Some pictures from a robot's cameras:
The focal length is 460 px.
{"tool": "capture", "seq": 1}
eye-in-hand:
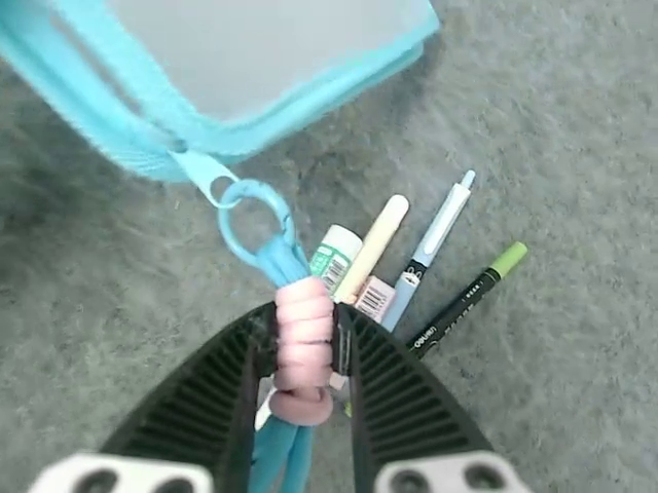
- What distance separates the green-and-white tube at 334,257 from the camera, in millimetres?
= 234
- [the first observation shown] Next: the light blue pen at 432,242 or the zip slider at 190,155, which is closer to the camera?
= zip slider
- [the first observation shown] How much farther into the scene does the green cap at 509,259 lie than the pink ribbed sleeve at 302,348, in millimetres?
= 148
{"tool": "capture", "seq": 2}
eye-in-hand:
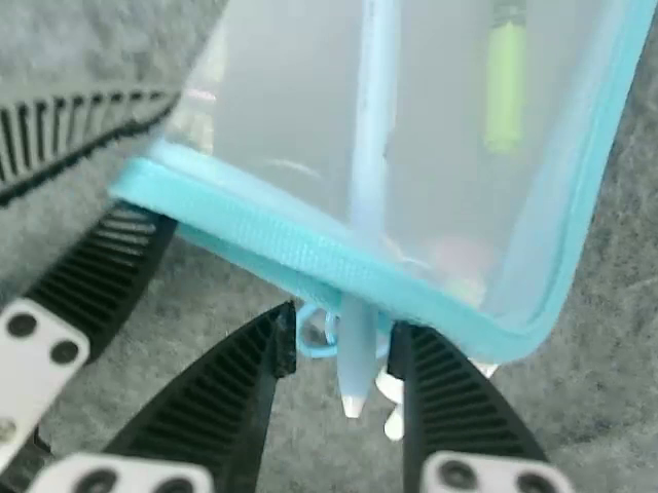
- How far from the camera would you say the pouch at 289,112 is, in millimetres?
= 179
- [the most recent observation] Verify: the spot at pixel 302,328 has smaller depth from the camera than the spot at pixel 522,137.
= Nope
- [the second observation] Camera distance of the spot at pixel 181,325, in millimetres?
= 241
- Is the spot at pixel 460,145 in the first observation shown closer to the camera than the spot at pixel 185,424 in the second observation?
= Nope
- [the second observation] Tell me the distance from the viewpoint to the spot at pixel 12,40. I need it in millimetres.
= 201
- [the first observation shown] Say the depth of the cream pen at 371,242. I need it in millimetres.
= 247
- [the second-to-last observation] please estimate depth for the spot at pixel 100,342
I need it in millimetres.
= 220
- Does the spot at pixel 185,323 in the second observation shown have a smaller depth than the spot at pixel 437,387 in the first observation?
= Nope
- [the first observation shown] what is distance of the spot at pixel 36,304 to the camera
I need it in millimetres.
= 215
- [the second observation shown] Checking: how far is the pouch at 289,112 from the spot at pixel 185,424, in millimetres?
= 126
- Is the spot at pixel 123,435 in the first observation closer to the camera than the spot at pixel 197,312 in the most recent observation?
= Yep
